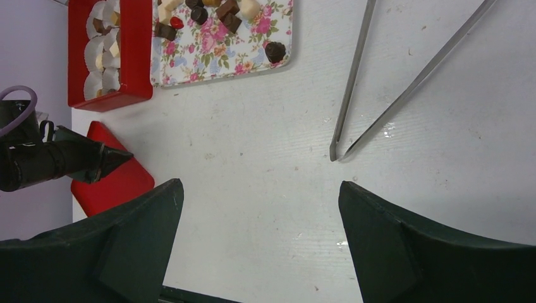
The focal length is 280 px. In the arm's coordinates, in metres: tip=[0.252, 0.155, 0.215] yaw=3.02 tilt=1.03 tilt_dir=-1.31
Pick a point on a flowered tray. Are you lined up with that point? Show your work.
Flowered tray: at (209, 53)
Spot straight below the gripper: (355, 173)
Offset right in the image ~ -0.235 m
Offset up in the image ~ 0.197 m
Image right, in the arm's axes = (cos(yaw), sin(yaw)) = (cos(3.02), sin(3.02)) = (-0.993, 0.121)
Image up, in the arm's axes = (-sin(yaw), cos(yaw)) = (-0.121, -0.993)
Move = offset right * image right + offset up * image up = -0.235 * (-0.993, 0.121) + 0.197 * (-0.121, -0.993) = (0.210, -0.224) m
Target = tip + move = (0.252, 0.155) + (0.210, -0.224) = (0.462, -0.069) m
Length of the move = sqrt(0.210**2 + (-0.224)**2) = 0.307 m
Lined up (within 0.02 m)? 0.307 >= 0.02, so no
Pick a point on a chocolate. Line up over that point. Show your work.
Chocolate: at (274, 50)
Spot straight below the gripper: (355, 173)
Offset right in the image ~ -0.101 m
Offset up in the image ~ 0.168 m
Image right, in the arm's axes = (cos(yaw), sin(yaw)) = (cos(3.02), sin(3.02)) = (-0.993, 0.121)
Image up, in the arm's axes = (-sin(yaw), cos(yaw)) = (-0.121, -0.993)
Move = offset right * image right + offset up * image up = -0.101 * (-0.993, 0.121) + 0.168 * (-0.121, -0.993) = (0.080, -0.179) m
Target = tip + move = (0.252, 0.155) + (0.080, -0.179) = (0.332, -0.024) m
Length of the move = sqrt(0.080**2 + (-0.179)**2) = 0.196 m
Lined up before moving (within 0.02 m)? 0.196 >= 0.02, so no
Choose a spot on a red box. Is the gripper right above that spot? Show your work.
Red box: at (134, 91)
Spot straight below the gripper: (355, 173)
Offset right in the image ~ -0.387 m
Offset up in the image ~ 0.146 m
Image right, in the arm's axes = (cos(yaw), sin(yaw)) = (cos(3.02), sin(3.02)) = (-0.993, 0.121)
Image up, in the arm's axes = (-sin(yaw), cos(yaw)) = (-0.121, -0.993)
Move = offset right * image right + offset up * image up = -0.387 * (-0.993, 0.121) + 0.146 * (-0.121, -0.993) = (0.367, -0.192) m
Target = tip + move = (0.252, 0.155) + (0.367, -0.192) = (0.619, -0.037) m
Length of the move = sqrt(0.367**2 + (-0.192)**2) = 0.414 m
Lined up (within 0.02 m)? 0.414 >= 0.02, so no
